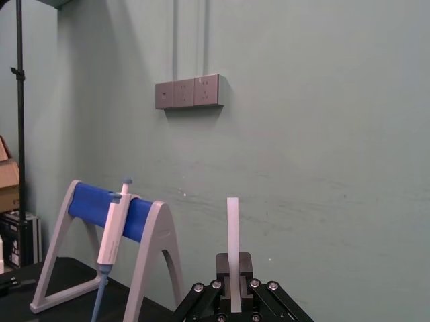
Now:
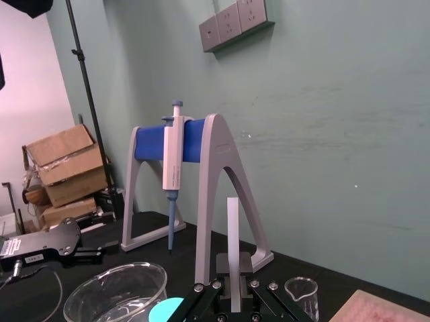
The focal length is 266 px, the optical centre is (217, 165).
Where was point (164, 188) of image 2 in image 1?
[99, 262]
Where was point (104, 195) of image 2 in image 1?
[8, 219]
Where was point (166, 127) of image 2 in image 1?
[112, 203]
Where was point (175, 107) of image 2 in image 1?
[124, 185]
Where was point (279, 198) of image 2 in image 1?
[203, 257]
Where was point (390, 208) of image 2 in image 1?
[293, 283]
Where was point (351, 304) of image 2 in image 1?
out of view
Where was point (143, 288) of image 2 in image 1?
out of view
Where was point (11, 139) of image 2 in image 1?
out of view
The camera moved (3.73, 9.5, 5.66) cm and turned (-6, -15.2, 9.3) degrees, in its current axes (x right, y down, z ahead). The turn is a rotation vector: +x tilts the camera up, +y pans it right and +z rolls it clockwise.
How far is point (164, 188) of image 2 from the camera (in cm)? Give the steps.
Same point in image 1: (99, 262)
Lens distortion: small
With the camera's turn undone = (99, 262) rotated by (6, 15.2, -9.3) degrees = (191, 237)
Parallax in y = 237 - 188 = 49 px
Pixels from centre = 237 - 165 = 72 px
Depth = (focal length × move down - pixels from centre × move ahead) / parallax = (266 × 9.5 - 72 × 5.66) / 49 = (2527 - 407.52) / 49 = 2119.48 / 49 = 43.3 cm
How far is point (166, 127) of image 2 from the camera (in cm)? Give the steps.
Same point in image 1: (112, 203)
Lens distortion: small
With the camera's turn undone = (112, 203) rotated by (6, 15.2, -9.3) degrees = (193, 183)
Parallax in y = 183 - 127 = 56 px
Pixels from centre = 183 - 165 = 18 px
Depth = (focal length × move down - pixels from centre × move ahead) / parallax = (266 × 9.5 - 18 × 5.66) / 56 = (2527 - 101.88) / 56 = 2425.12 / 56 = 43.3 cm
